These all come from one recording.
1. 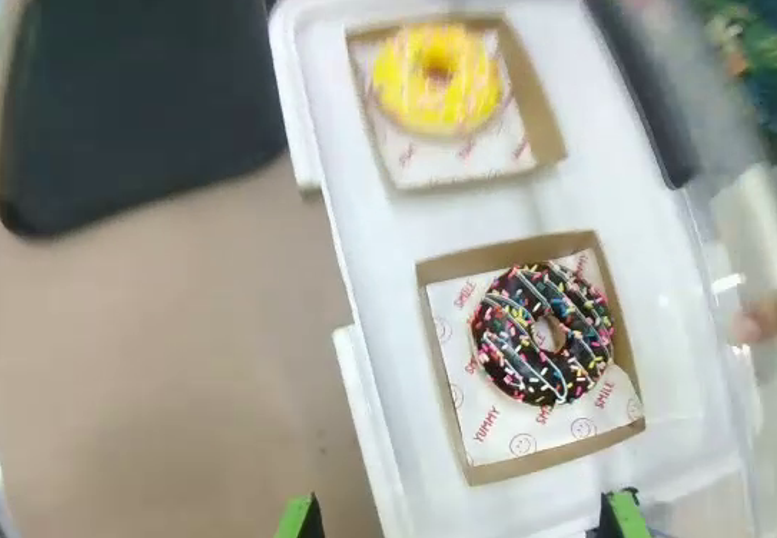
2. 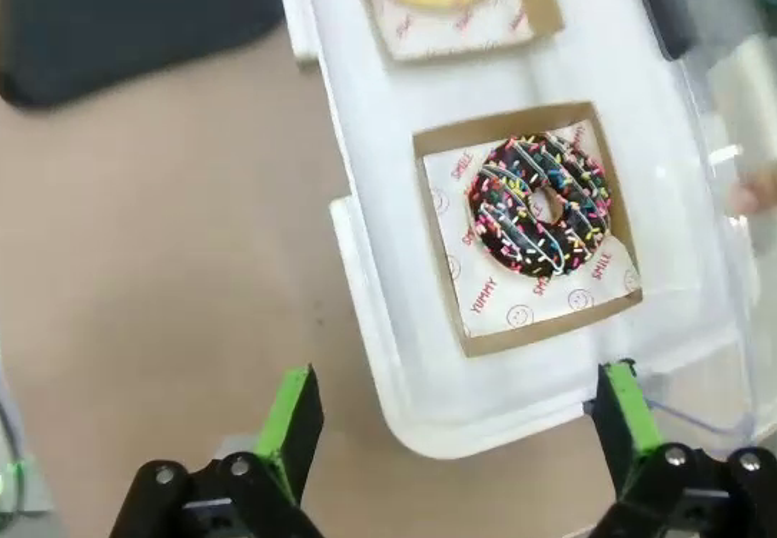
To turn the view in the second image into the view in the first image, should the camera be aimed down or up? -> Up
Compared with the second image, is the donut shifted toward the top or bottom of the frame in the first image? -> Bottom
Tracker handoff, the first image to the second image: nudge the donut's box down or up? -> Up
